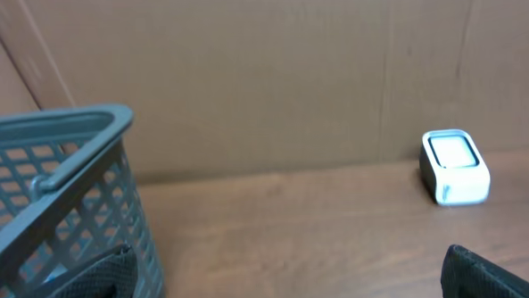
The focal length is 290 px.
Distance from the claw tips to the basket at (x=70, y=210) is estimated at 9 inches.
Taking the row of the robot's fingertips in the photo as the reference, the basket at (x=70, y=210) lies above it.
